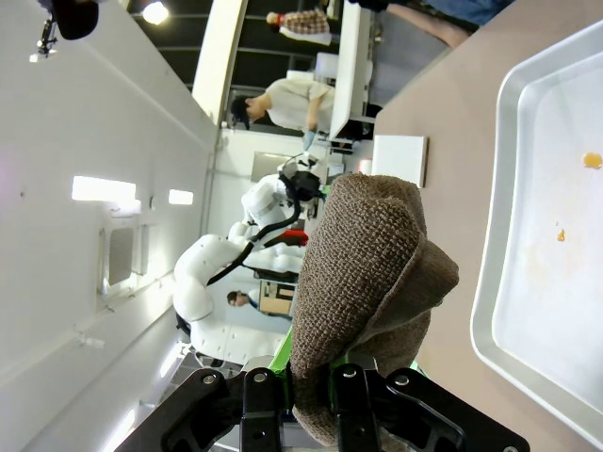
quick q: the surface at (68, 200) under 4 m from the cam? yep
Tell me the distance between the camera and the surface at (310, 32). In m, please. Answer in a sentence. It's roughly 4.33 m from the lens.
Checking: how far is the surface at (23, 163) from the surface at (75, 154), in m? Tell me briefly. Around 0.57 m.
Determine the distance from the surface at (187, 405) to the surface at (177, 32). In m, please. Tell me briefly. Just about 6.87 m.
Depth check: which is nearer the camera, the surface at (95, 86) or the surface at (23, 163)? Answer in a sentence. The surface at (23, 163) is nearer.
what is distance of the surface at (177, 32) to the camera
In m, please. Answer in a sentence. The surface at (177, 32) sits about 5.36 m away.
Find out if the surface at (75, 154) is farther than 3 m from the camera nope
How far back from the lens is the surface at (187, 405), in m? Answer in a sentence. The surface at (187, 405) sits about 0.09 m away.
